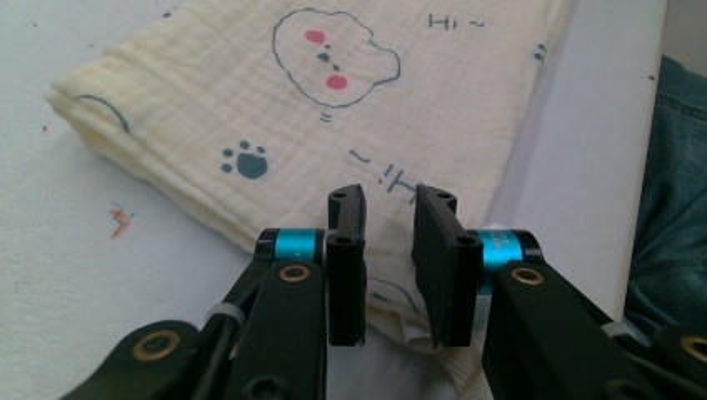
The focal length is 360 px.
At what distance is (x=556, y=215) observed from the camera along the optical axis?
0.417 feet

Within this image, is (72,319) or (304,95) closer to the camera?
(72,319)

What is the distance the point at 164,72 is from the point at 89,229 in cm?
5.8

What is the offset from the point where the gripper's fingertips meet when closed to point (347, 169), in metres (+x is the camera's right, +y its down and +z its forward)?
(-0.012, -0.019, 0.018)

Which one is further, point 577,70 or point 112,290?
point 577,70

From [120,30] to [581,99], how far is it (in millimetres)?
210

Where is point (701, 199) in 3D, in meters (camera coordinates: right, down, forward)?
(0.239, -0.001, 0.248)

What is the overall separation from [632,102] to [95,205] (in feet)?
0.718

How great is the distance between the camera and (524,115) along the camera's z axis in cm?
15.1

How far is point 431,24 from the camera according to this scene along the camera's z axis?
0.179 m

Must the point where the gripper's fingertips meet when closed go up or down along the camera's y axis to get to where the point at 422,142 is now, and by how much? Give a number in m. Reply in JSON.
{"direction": "up", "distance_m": 0.030}

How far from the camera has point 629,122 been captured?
0.506ft

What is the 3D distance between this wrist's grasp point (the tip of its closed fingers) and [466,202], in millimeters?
33

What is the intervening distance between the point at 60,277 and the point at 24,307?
0.011 meters

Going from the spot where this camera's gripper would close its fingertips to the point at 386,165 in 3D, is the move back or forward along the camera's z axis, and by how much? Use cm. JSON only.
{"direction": "forward", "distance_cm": 2.0}

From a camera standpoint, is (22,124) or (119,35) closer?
(22,124)

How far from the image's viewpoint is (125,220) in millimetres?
116

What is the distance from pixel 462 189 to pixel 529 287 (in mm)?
68

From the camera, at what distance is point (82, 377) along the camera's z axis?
93 millimetres

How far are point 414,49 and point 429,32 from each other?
0.016 meters

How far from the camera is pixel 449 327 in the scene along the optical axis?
75mm

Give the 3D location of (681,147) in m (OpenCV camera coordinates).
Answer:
(0.236, -0.038, 0.259)

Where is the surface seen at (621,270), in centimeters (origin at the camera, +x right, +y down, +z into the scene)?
(8.8, 2.3, 11.9)

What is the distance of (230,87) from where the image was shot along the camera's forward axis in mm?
134

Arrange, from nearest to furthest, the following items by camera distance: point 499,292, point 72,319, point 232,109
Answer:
point 499,292, point 72,319, point 232,109

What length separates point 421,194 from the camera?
3.76 inches

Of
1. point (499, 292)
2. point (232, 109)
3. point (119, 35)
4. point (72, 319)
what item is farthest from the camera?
point (119, 35)
